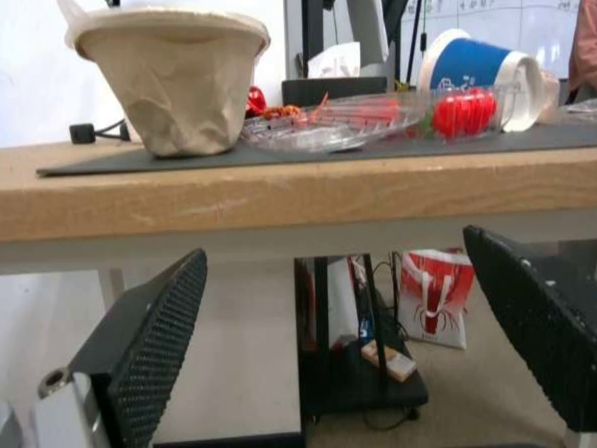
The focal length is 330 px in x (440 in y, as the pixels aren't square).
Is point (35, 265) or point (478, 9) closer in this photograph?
point (35, 265)

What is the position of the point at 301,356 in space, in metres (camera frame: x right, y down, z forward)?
(0.017, 0.374, 1.226)

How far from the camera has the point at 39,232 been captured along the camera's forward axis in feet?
0.566

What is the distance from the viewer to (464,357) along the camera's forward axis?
1.308m

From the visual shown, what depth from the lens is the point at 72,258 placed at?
194mm

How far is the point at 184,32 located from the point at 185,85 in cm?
2.9

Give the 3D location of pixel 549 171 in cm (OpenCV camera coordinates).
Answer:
(13.2, -2.1, 16.6)

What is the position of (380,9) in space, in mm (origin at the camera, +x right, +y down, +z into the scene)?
(309, -599, 1198)

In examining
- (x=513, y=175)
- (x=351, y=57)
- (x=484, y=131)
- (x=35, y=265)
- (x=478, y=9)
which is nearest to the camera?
(x=513, y=175)

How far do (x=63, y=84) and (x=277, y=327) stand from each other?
69.2cm

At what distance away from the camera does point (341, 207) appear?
0.561ft

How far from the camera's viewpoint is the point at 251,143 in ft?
0.903

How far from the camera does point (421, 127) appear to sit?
0.235 metres

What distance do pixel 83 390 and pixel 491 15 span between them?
297.2 cm

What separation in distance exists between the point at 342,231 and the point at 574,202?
124 millimetres

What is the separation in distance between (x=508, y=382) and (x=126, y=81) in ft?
4.631

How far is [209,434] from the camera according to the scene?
964 mm

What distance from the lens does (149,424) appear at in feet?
0.284

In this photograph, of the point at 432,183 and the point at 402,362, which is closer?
the point at 432,183

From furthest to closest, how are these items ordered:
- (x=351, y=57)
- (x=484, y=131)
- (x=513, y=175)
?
(x=351, y=57) → (x=484, y=131) → (x=513, y=175)

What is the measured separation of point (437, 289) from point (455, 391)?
304mm

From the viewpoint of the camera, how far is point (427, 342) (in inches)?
55.35

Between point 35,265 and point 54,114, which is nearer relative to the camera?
point 35,265
